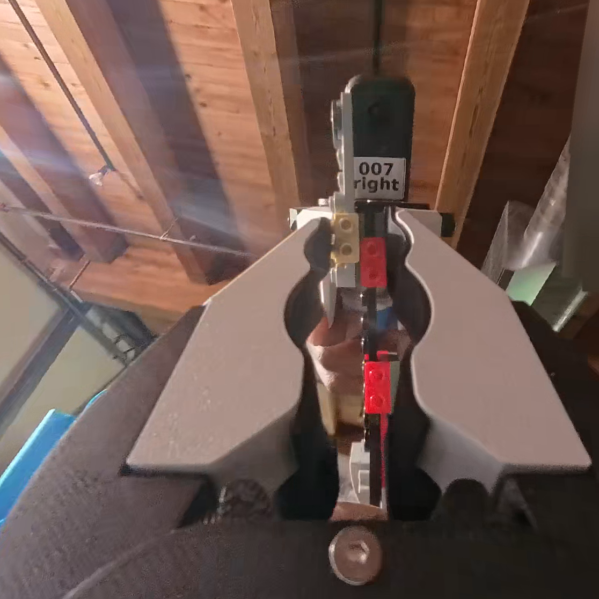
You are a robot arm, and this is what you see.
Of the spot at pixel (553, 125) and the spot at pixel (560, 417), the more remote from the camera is the spot at pixel (553, 125).
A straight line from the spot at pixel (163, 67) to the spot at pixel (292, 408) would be 3.49 metres long.
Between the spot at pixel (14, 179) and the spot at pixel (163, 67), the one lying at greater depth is the spot at pixel (14, 179).
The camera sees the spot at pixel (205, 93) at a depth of 3.08 metres.
